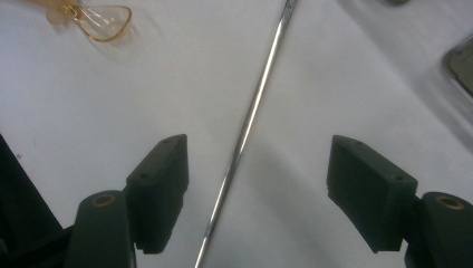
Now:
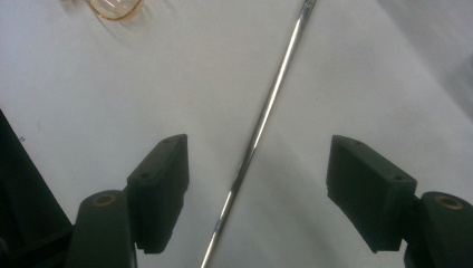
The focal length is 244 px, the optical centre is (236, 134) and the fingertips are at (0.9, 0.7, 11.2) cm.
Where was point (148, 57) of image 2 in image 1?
[137, 73]
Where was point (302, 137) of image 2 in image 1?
[289, 138]
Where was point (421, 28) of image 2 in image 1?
[389, 37]
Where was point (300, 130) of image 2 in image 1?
[286, 131]
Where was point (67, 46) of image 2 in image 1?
[60, 66]
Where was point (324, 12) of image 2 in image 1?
[300, 25]
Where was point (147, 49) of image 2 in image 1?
[136, 66]
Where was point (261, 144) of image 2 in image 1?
[248, 146]
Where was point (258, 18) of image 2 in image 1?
[238, 34]
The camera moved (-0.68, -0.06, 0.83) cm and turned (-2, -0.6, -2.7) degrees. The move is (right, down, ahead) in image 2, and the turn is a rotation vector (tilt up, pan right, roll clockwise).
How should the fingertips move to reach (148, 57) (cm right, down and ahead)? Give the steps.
In image 1: (137, 73)
Lens distortion: small
Without the rotation = (137, 73) rotated by (2, 0.6, 2.7) degrees = (142, 60)
Parallax in x = 142 − 148 = -6 px, too small to triangulate
Depth by eye ≈ 14.5 cm
Right of the camera = (x − centre x) × depth ÷ focal length = (148 − 236) × 14.5 ÷ 244 = -5.2 cm
Down from the camera = (y − centre y) × depth ÷ focal length = (57 − 134) × 14.5 ÷ 244 = -4.6 cm
Offset = (right, down, depth) − fingertips = (-5.2, -4.6, 14.5) − (0.9, 0.7, 11.2) = (-6.1, -5.3, 3.3) cm
If I closed now, would that point be between the fingertips? no
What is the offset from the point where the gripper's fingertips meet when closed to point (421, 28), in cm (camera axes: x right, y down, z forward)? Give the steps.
In image 1: (389, 37)
Lens distortion: small
Without the rotation = (389, 37) rotated by (2, 0.6, 2.7) degrees = (400, 34)
Parallax in x = 400 − 421 = -21 px
Pixels from centre = 400 − 236 = 164 px
Depth = (focal length × move right − pixels from centre × move ahead) ÷ parallax = (244 × (-0.68) − 164 × 0.83) ÷ (-21) = (-165.92 − 136.12) ÷ (-21) = -302.04 ÷ (-21) = 14.4 cm
Right of the camera ≈ 11.1 cm
Down from the camera ≈ -6.3 cm
Offset = (right, down, depth) − fingertips = (11.1, -6.3, 14.4) − (0.9, 0.7, 11.2) = (10.2, -7.0, 3.2) cm
If I closed now, would that point be between the fingertips? no
